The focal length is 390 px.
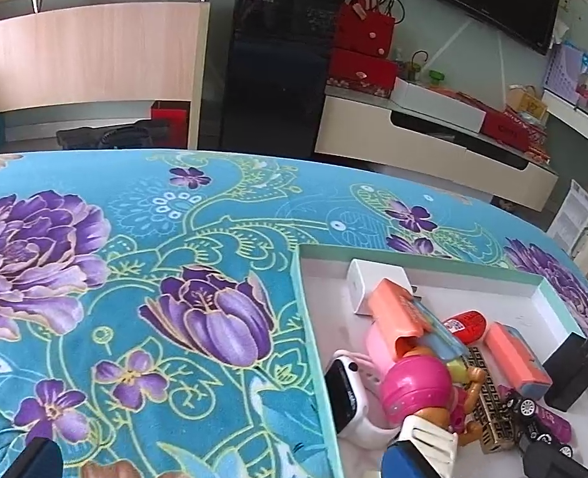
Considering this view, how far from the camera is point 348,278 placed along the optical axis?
305 millimetres

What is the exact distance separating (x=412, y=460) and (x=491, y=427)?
6.20 inches

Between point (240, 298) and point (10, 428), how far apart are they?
17.8cm

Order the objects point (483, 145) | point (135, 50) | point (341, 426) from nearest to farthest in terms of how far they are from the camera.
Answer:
point (341, 426)
point (135, 50)
point (483, 145)

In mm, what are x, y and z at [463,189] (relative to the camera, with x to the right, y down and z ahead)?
(781, -260, 1650)

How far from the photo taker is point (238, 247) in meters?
0.317

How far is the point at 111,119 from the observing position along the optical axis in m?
1.449

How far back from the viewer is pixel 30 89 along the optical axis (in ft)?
3.787

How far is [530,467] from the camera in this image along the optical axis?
5.55 inches

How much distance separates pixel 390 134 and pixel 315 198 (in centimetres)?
112.7

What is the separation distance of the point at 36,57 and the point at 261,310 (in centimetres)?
143.6

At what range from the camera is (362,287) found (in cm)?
27.0

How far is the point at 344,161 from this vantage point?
1.539 m

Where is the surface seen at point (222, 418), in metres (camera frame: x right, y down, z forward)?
(-0.037, 0.096, 0.188)

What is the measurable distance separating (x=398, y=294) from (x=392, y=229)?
0.177 m

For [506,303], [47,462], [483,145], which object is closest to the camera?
[47,462]

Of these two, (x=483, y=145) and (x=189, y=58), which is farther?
(x=483, y=145)

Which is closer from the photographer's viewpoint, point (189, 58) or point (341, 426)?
point (341, 426)

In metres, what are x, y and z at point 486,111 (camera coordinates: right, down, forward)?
(0.877, -0.613, 1.522)

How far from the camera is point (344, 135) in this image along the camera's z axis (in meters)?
1.394

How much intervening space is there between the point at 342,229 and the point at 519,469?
0.260 m

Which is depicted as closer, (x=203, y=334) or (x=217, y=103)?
(x=203, y=334)

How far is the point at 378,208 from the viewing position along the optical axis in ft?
1.397
